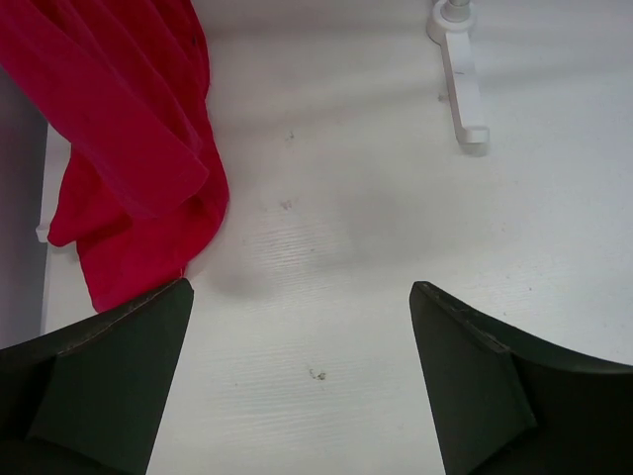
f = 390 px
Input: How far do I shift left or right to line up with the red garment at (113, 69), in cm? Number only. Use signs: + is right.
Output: -10.8
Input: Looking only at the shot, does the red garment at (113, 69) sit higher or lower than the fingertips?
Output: higher
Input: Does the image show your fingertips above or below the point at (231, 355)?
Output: above
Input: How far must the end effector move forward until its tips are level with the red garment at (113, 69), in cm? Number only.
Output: 13.0
